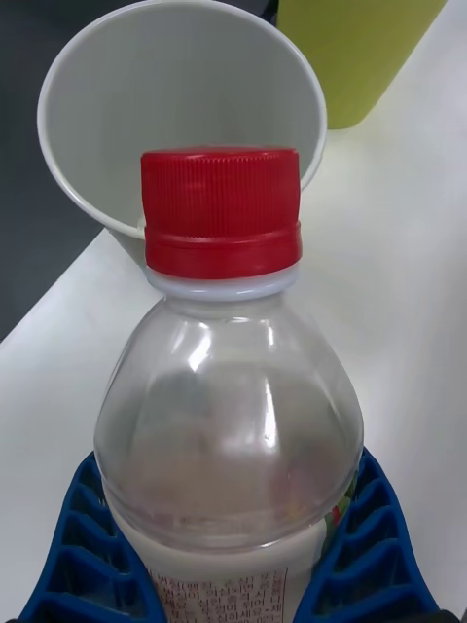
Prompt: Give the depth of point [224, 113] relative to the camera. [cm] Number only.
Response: 38.7

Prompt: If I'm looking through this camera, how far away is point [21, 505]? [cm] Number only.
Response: 40.9

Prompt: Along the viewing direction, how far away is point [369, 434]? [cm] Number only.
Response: 45.1

